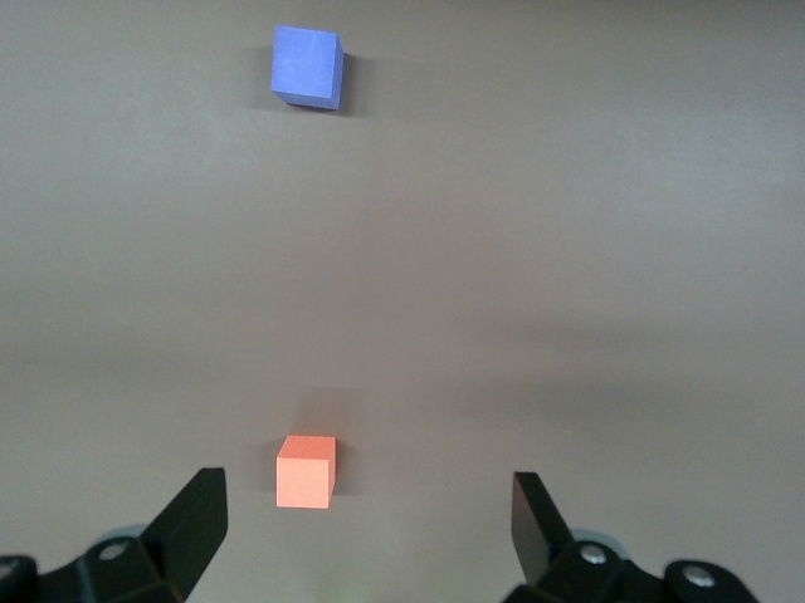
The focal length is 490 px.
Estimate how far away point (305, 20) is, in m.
0.51
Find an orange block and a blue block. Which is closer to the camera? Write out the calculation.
Orange block: at (306, 459), depth ≈ 56.2 cm
Blue block: at (308, 55), depth ≈ 46.6 cm
Depths: 46.6 < 56.2
Closer: blue block
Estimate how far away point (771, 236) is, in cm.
57.0
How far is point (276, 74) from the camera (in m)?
0.47
